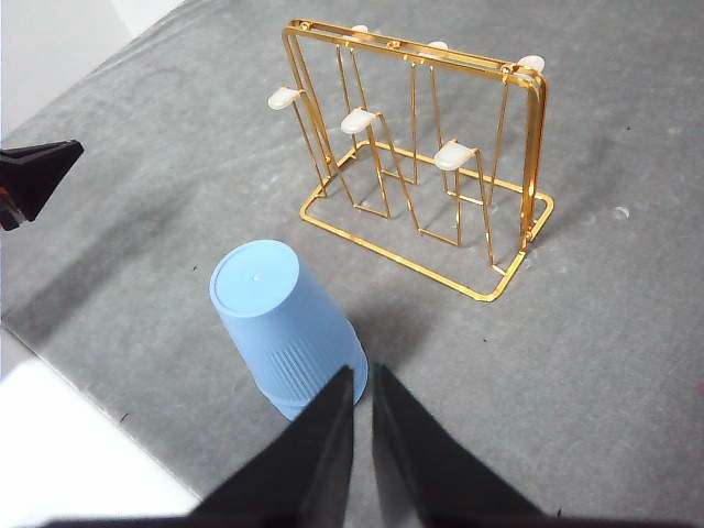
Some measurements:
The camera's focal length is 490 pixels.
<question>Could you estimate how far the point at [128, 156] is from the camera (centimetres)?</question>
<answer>That's 65.5 cm.</answer>
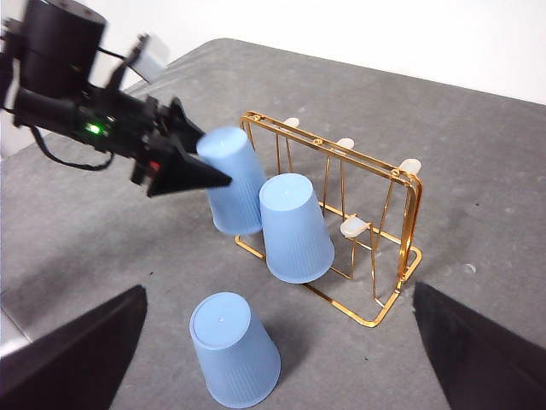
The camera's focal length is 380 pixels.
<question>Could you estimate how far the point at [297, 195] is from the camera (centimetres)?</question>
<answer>That's 38.5 cm.</answer>
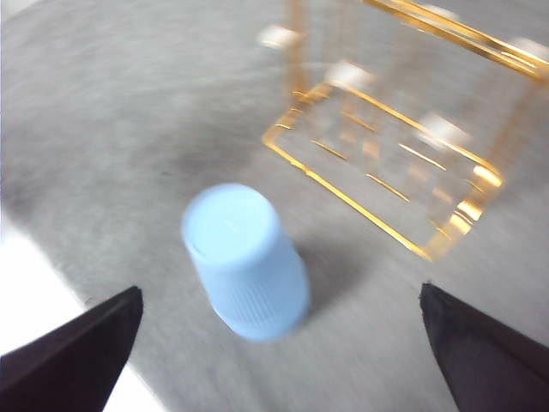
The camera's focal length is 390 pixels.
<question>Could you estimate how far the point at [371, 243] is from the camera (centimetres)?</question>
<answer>That's 37.6 cm.</answer>
